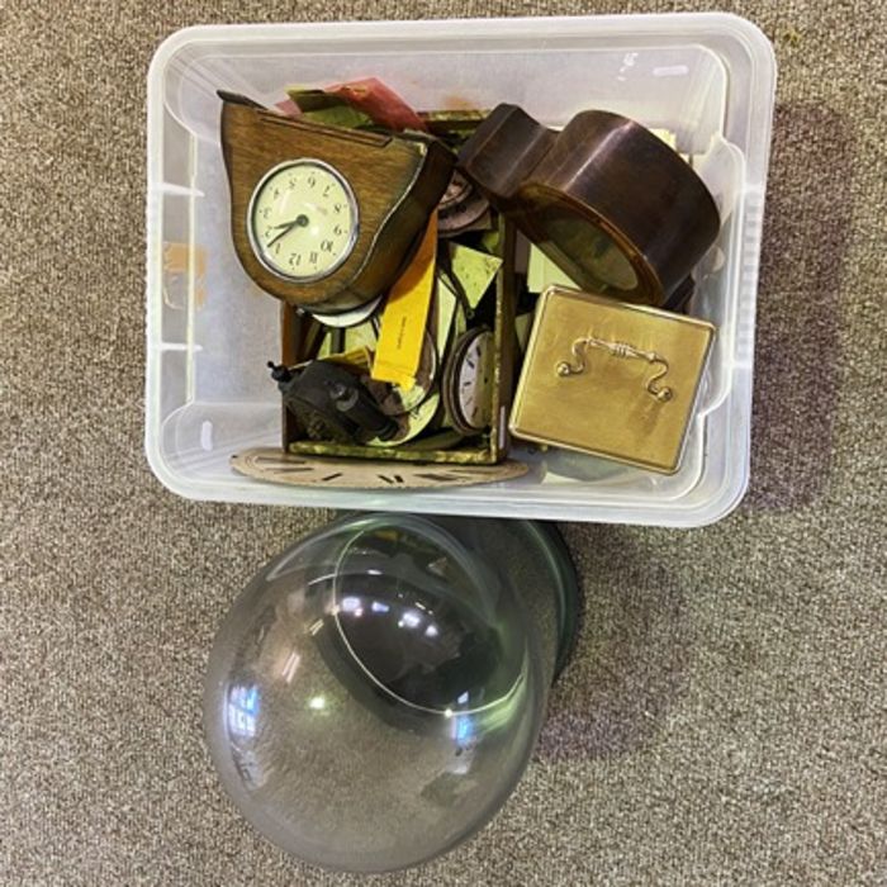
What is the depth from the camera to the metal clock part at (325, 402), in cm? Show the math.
Opposite edges: (268, 362), (397, 432)
Actual size parallel to the image plane ≈ 10.9 cm
Apparent size = sqrt((397 - 268)^2 + (432 - 362)^2) = 147 px
Focal length ≈ 1040 px
Distance from the camera = focal length * actual size / apparent size = 1040 * 10.9 / 147 = 77.1 cm
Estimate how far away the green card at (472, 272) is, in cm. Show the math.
Opposite edges: (490, 254), (471, 309)
Actual size parallel to the image plane ≈ 4.5 cm
Apparent size = sqrt((490 - 471)^2 + (309 - 254)^2) = 58 px
Distance from the camera = focal length * actual size / apparent size = 1040 * 4.5 / 58 = 80.7 cm
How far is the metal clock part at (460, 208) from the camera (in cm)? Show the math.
Opposite edges: (456, 170), (456, 235)
Actual size parallel to the image plane ≈ 5.0 cm
Apparent size = 235 - 170 = 65 px
Distance from the camera = focal length * actual size / apparent size = 1040 * 5.0 / 65 = 80.0 cm
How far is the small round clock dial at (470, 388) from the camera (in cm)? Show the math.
Opposite edges: (470, 330), (465, 435)
Actual size parallel to the image plane ≈ 8.2 cm
Apparent size = sqrt((470 - 465)^2 + (435 - 330)^2) = 105 px
Distance from the camera = focal length * actual size / apparent size = 1040 * 8.2 / 105 = 81.2 cm
